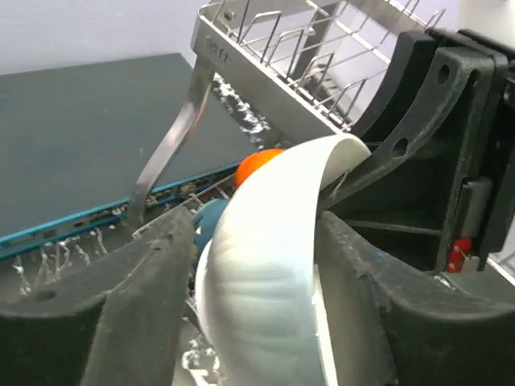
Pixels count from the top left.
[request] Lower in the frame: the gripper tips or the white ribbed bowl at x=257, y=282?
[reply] the white ribbed bowl at x=257, y=282
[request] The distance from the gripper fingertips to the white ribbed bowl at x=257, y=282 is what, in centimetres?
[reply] 2.8 centimetres
